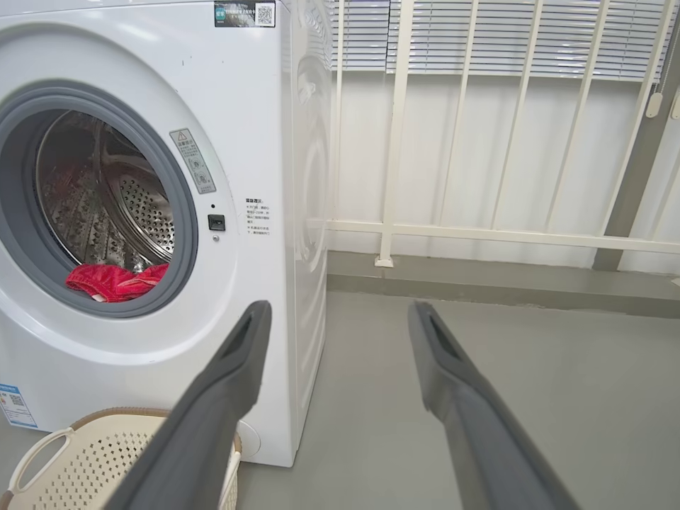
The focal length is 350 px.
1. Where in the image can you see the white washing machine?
(245, 83)
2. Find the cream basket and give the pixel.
(88, 461)
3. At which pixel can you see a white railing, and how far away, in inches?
(514, 234), 49.0 in
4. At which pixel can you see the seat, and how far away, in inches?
No seat visible.
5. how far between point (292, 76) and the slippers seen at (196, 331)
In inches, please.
Not in this picture.
